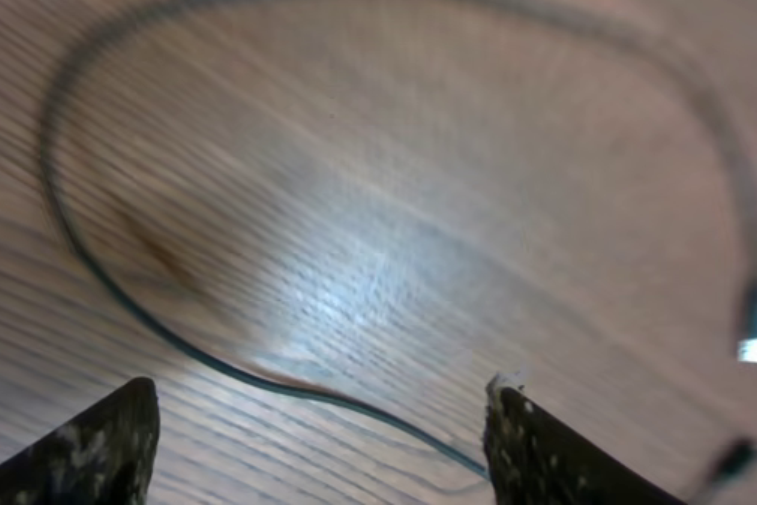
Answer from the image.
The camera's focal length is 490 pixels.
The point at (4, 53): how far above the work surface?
Roughly 0.0 centimetres.
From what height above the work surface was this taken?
Roughly 21.6 centimetres.
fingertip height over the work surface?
Roughly 12.5 centimetres.
